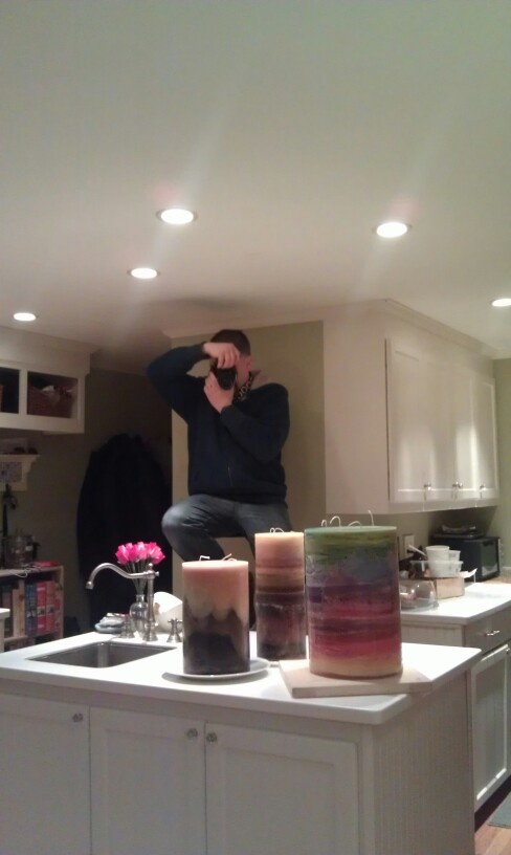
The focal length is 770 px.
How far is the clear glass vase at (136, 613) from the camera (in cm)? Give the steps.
Opposite edges: (142, 595), (140, 636)
Real span: about 13.0 cm
Span in the image = sqrt((142 - 140)^2 + (636 - 595)^2) = 41 px
Distance from the camera = focal length * real span / span in the image = 770 * 13.0 / 41 = 244.1 cm
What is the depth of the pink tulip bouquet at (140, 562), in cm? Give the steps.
Opposite edges: (115, 556), (165, 556)
Real span: about 16.2 cm
Span in the image = 165 - 115 = 50 px
Distance from the camera = focal length * real span / span in the image = 770 * 16.2 / 50 = 249.5 cm
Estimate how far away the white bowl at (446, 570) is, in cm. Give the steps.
Opposite edges: (428, 568), (461, 568)
Real span: about 16.0 cm
Span in the image = 461 - 428 = 33 px
Distance from the camera = focal length * real span / span in the image = 770 * 16.0 / 33 = 373.3 cm
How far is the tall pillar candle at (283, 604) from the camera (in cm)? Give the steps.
Opposite edges: (278, 531), (282, 659)
Real span: about 32.5 cm
Span in the image = sqrt((282 - 278)^2 + (659 - 531)^2) = 128 px
Distance from the camera = focal length * real span / span in the image = 770 * 32.5 / 128 = 195.5 cm
